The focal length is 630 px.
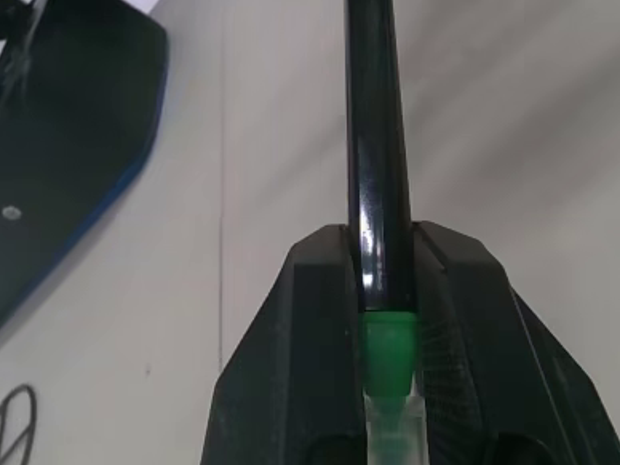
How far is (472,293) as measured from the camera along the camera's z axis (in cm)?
7.4

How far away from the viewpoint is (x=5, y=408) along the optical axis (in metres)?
0.531

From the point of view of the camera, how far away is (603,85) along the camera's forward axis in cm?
18.0

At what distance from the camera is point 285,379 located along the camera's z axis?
0.212ft

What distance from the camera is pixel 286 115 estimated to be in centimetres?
33.6

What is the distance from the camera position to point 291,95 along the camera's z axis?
0.342m

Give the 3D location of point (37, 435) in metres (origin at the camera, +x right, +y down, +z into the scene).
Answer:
(-0.191, 0.143, 0.453)

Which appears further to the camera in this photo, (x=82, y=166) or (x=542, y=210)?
(x=82, y=166)

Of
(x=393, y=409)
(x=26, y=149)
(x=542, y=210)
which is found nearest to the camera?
(x=393, y=409)

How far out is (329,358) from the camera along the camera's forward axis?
67 mm

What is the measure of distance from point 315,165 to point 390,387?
21.4 cm

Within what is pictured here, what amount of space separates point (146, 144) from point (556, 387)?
460mm

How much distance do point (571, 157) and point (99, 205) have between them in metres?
0.413

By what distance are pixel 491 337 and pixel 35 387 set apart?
0.497 m

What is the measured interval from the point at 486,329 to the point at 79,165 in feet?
1.494

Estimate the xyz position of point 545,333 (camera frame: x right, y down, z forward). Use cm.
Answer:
(2.6, 1.1, 7.0)

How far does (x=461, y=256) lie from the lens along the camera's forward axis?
8.2 cm

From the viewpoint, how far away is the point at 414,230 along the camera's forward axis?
0.097 meters

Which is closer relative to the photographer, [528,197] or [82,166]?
[528,197]

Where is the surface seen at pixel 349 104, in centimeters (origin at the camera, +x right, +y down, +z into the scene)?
(0.7, -2.2, 10.9)

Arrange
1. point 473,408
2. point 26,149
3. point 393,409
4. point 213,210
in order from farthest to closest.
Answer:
point 26,149 → point 213,210 → point 393,409 → point 473,408

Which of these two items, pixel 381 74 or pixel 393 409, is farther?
pixel 381 74

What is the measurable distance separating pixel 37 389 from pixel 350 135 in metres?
0.461
